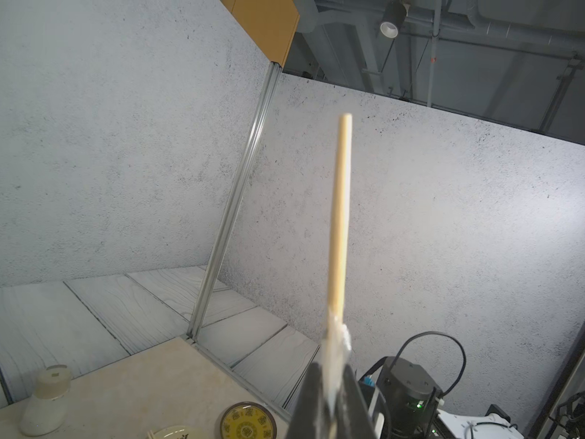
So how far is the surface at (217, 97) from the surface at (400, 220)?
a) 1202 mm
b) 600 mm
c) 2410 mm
b)
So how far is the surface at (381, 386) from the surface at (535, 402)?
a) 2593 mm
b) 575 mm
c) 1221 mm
b)
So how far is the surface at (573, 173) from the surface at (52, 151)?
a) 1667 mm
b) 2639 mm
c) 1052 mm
c)
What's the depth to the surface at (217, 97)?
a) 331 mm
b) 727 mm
b)
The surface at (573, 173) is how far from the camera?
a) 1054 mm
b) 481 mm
b)
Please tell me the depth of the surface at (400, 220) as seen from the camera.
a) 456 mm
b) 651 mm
b)
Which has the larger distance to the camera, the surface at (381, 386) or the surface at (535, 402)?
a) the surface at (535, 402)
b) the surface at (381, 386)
a)
